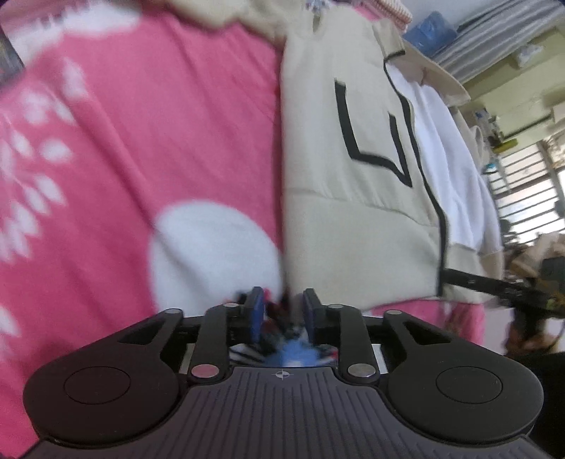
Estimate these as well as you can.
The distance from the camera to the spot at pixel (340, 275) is 198 millimeters.
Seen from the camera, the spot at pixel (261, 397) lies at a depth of 53 millimeters.
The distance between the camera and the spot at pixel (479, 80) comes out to 1360 millimeters.
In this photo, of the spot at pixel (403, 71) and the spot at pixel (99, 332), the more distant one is the spot at pixel (403, 71).
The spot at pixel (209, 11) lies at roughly 189 millimeters from the camera.
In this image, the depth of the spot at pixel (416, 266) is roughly 263 millimeters.
